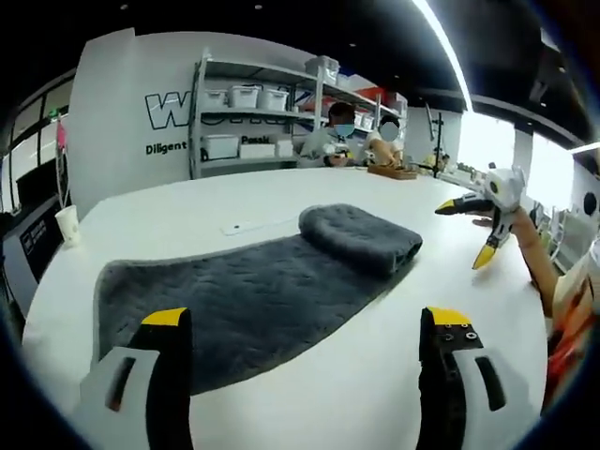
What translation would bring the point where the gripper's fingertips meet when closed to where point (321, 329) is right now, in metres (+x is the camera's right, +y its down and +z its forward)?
(0.019, 0.050, 0.046)

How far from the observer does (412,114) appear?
477.8 centimetres

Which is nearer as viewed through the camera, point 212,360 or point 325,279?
point 212,360

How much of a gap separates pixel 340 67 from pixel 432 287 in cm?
425.3

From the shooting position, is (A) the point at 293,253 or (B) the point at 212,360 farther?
(A) the point at 293,253

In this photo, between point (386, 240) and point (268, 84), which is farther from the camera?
point (268, 84)

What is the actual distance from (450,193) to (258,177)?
1076 mm

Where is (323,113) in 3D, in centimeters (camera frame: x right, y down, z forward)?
(31.7, -175.9, 280.9)

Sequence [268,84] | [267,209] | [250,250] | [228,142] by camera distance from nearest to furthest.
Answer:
[250,250] → [267,209] → [228,142] → [268,84]

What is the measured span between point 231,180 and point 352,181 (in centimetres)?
54.4

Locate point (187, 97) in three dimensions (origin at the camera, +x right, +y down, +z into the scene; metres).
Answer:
(-1.417, -1.544, 1.727)

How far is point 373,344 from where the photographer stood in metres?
0.157

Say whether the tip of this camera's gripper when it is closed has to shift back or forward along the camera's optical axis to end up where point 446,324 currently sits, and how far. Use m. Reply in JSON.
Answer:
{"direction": "back", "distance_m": 0.051}

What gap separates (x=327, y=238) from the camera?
0.281 m

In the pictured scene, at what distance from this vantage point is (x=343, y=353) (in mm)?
150

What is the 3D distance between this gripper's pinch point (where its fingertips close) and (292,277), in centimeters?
11.1

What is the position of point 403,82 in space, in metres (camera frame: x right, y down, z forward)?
(2.433, -3.477, 3.465)

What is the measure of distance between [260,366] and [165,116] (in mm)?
2606

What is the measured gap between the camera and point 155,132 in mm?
1648

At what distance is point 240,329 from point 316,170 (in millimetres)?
1077

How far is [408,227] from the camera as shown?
0.430 meters

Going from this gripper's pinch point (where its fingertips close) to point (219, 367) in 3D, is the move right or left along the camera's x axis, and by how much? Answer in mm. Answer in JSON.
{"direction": "left", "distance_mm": 64}

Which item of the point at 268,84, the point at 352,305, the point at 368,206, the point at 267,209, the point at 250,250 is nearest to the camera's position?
the point at 352,305

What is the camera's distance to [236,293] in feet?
0.648

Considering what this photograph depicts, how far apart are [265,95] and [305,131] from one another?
1.212 m

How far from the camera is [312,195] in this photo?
615mm

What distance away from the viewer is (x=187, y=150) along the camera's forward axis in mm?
2007
